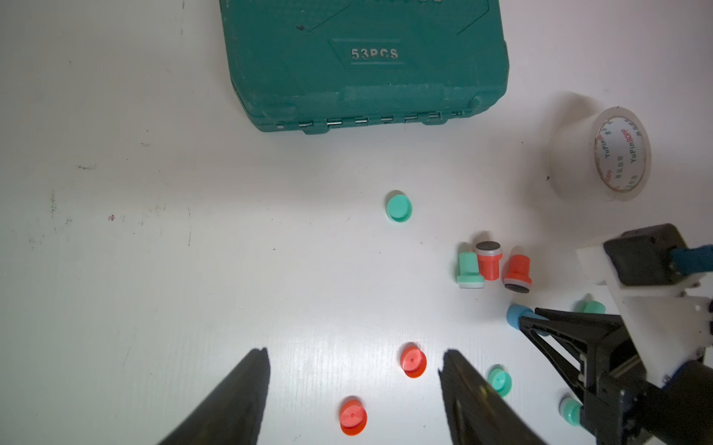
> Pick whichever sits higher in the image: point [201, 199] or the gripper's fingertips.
point [201, 199]
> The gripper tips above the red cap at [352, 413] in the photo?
yes
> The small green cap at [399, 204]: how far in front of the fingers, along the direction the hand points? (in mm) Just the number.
174
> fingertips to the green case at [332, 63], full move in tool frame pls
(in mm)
18 left / 104 up / 161 forward
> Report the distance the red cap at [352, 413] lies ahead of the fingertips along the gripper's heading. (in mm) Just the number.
74
